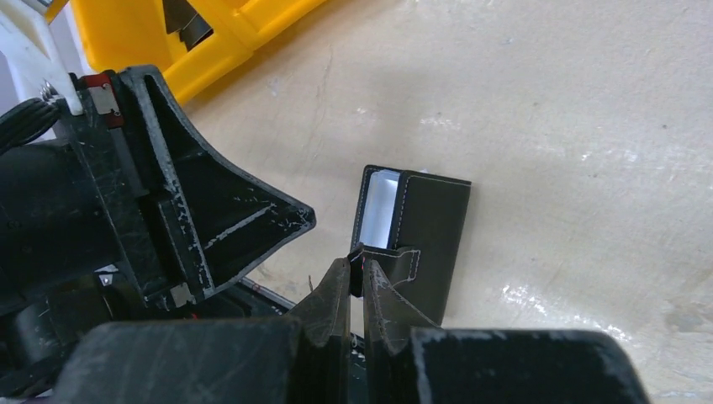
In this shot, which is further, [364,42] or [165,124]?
[364,42]

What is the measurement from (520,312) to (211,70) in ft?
0.98

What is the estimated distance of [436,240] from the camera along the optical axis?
0.722ft

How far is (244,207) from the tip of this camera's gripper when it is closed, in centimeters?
7.4

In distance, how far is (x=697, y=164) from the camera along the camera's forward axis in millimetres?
196

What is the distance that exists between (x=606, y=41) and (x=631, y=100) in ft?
0.12

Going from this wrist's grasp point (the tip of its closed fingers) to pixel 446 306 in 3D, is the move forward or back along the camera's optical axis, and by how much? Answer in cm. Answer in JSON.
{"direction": "forward", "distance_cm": 11.7}

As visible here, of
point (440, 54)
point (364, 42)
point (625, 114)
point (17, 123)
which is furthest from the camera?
point (364, 42)

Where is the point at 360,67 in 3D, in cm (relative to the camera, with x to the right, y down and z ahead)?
(-0.2, -10.6, 27.7)

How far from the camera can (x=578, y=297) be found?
0.23 metres

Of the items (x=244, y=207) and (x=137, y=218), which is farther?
(x=244, y=207)

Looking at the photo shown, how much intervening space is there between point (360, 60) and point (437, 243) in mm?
152

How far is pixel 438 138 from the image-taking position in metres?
0.26

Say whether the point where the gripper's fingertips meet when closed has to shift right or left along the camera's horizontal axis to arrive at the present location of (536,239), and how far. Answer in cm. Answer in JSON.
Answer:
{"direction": "right", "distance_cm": 11.3}

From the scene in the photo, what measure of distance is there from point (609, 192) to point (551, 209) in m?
0.03

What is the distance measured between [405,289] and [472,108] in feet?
0.42

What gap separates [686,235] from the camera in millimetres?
201

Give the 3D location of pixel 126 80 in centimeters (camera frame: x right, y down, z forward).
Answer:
(-8.7, -4.7, 13.3)

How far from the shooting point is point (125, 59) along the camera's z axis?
314 mm

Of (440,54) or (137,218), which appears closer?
(137,218)

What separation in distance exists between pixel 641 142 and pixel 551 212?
0.06 metres

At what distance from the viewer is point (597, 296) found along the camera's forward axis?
0.22 meters

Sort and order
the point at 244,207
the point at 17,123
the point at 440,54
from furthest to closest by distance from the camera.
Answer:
the point at 440,54, the point at 244,207, the point at 17,123

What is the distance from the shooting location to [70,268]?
138 mm

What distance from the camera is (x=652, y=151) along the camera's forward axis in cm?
20.4

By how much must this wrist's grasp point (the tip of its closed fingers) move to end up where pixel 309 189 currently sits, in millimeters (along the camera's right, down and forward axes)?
(-43, -41, 159)

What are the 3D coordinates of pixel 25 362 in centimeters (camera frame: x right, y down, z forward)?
(-22.7, 10.4, 24.3)
